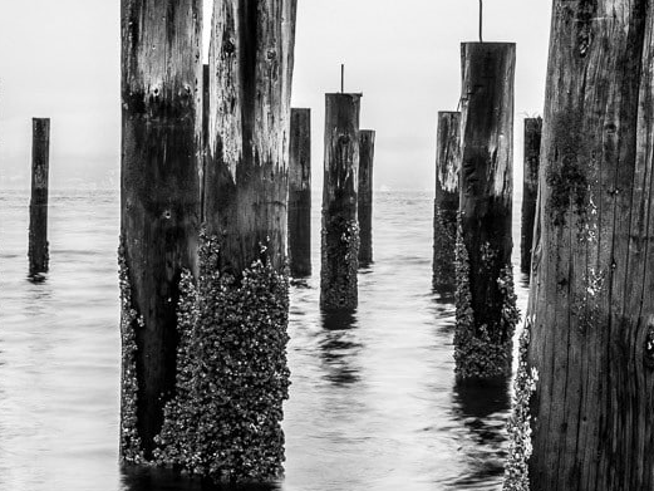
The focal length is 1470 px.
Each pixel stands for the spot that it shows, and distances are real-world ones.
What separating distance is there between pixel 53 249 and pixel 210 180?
26.1m

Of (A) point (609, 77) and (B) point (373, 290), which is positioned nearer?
(A) point (609, 77)

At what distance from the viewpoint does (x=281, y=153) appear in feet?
27.1

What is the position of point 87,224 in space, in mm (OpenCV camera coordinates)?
(-8230, -730, 50317)

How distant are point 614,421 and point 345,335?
12704mm

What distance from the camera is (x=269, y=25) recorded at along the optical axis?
7.98 meters

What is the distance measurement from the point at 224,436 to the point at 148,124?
178 centimetres

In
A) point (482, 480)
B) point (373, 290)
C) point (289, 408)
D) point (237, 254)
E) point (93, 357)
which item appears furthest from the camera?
point (373, 290)

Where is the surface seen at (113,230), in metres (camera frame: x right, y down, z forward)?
(-6.66, -0.47, 45.76)

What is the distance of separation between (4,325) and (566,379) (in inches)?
566

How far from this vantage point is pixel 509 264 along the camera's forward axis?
12.1 m

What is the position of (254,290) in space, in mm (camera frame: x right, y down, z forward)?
(-397, 245, 8026)

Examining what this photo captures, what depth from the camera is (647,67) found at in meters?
3.85

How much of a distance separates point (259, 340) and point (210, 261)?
511mm

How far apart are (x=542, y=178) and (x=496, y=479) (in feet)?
20.0

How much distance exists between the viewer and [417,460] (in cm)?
1036

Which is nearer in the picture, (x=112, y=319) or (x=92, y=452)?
(x=92, y=452)

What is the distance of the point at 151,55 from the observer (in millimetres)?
8030

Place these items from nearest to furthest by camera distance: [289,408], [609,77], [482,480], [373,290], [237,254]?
[609,77] → [237,254] → [482,480] → [289,408] → [373,290]

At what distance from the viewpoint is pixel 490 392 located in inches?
496

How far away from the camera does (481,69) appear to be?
39.3 ft

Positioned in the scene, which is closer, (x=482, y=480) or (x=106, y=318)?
(x=482, y=480)

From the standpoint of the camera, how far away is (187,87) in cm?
812
